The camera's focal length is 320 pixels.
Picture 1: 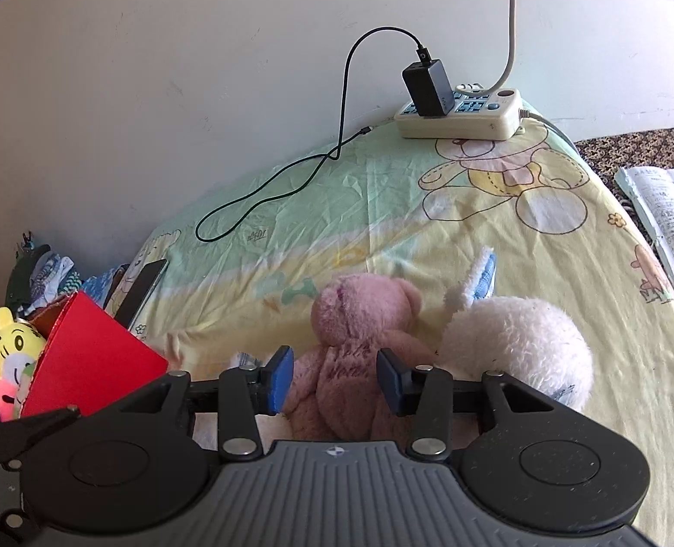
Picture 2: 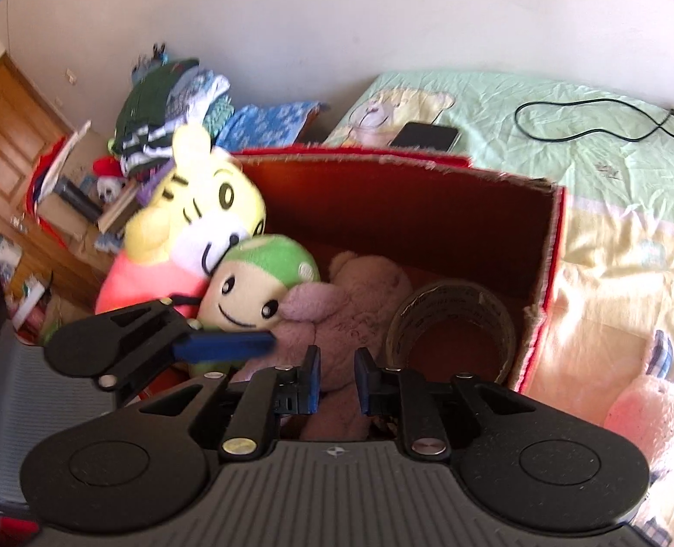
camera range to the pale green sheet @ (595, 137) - 0.267 m.
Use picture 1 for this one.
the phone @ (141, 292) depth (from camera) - 0.435 m.
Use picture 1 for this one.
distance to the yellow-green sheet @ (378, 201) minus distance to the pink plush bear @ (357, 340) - 0.155 m.
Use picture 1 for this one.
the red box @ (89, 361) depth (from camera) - 0.215 m.
